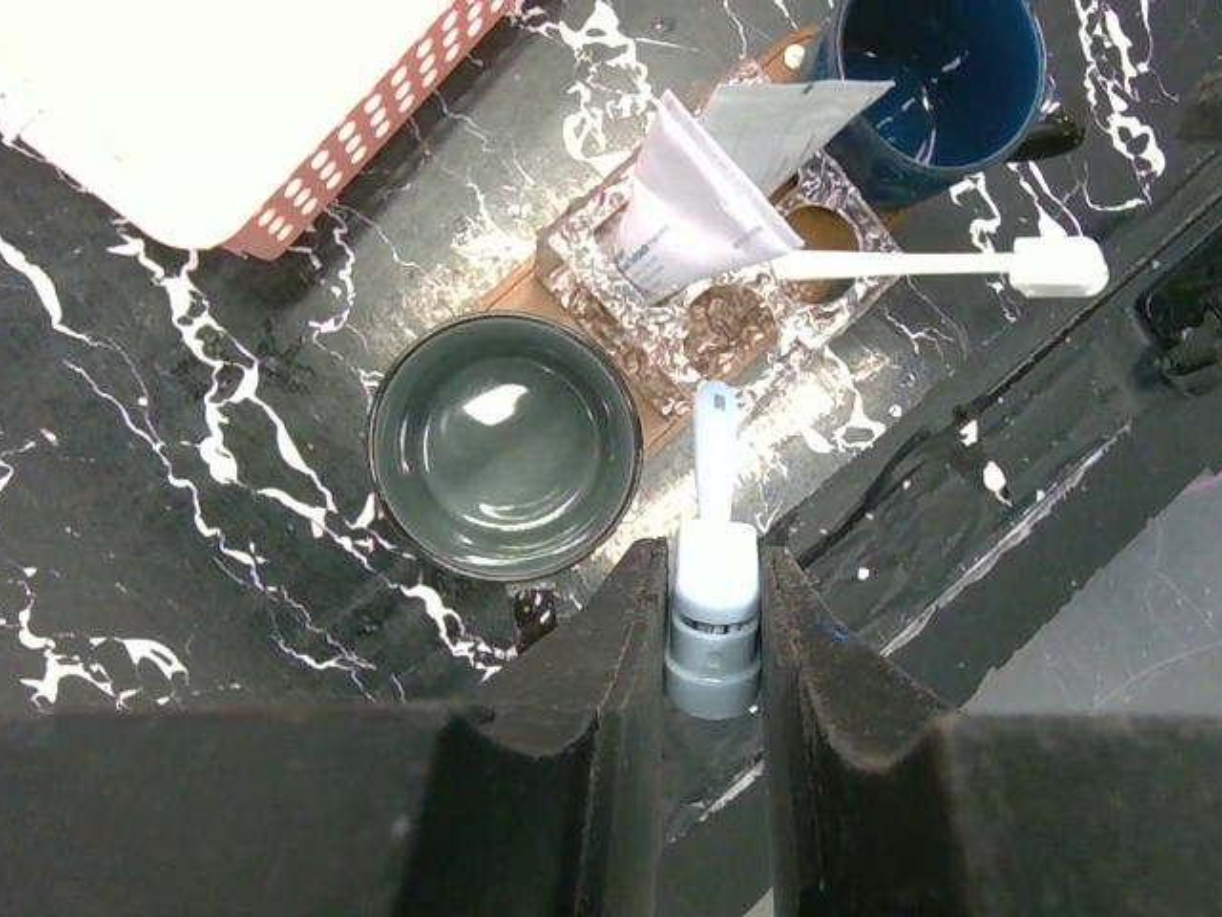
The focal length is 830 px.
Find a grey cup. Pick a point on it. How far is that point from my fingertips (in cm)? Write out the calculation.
Where the fingertips would meet: at (713, 565), depth: about 14.9 cm
Grey cup: at (505, 446), depth: about 35.3 cm
Ahead = object depth - fingertip depth = 35.3 - 14.9 = 20.4 cm
Right of the fingertips: about -9.2 cm
Down from the fingertips: about -2.6 cm
Total distance = sqrt(ahead^2 + right^2 + down^2) = sqrt(20.4^2 + (-9.2)^2 + (-2.6)^2) = 22.5 cm
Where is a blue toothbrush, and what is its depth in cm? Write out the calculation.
Pixel: (713, 574)
Opposite edges: (671, 551), (758, 551)
Apparent size = 758 - 671 = 87 px
True size: about 1.4 cm
Depth = focal length * true size / apparent size = 830 * 1.4 / 87 = 13.4 cm
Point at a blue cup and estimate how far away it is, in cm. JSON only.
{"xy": [934, 86], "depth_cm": 37.9}
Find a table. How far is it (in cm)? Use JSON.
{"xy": [161, 440], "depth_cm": 34.8}
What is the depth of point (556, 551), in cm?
28.6
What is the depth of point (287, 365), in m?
0.359
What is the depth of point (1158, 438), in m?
0.476
